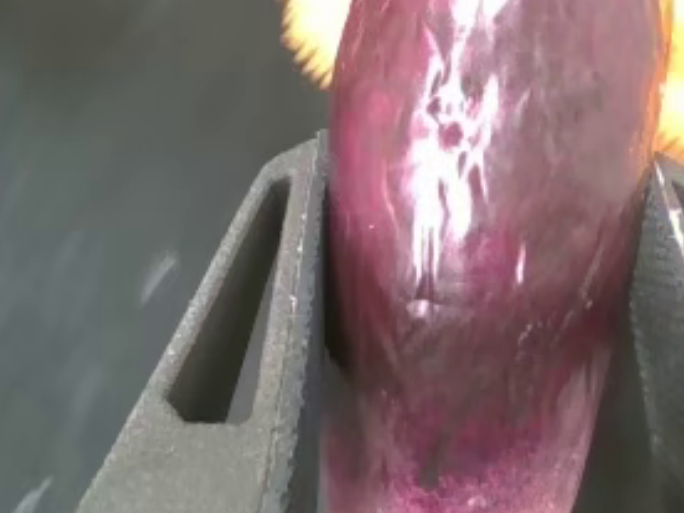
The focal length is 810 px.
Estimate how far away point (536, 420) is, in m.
0.106
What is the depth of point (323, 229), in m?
0.111
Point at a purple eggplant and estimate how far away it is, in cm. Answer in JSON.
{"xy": [491, 78], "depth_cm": 9.4}
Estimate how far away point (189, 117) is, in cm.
23.2
